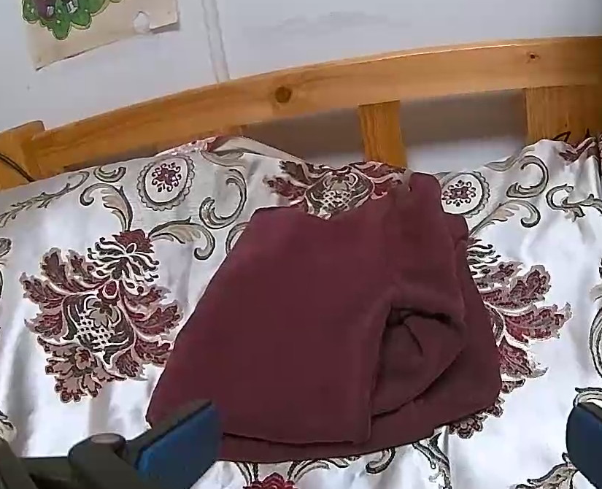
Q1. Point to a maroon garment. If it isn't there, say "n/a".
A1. <330, 332>

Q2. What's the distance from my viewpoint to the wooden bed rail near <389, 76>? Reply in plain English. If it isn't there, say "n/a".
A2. That's 58.5 centimeters.

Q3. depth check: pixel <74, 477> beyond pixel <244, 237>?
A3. no

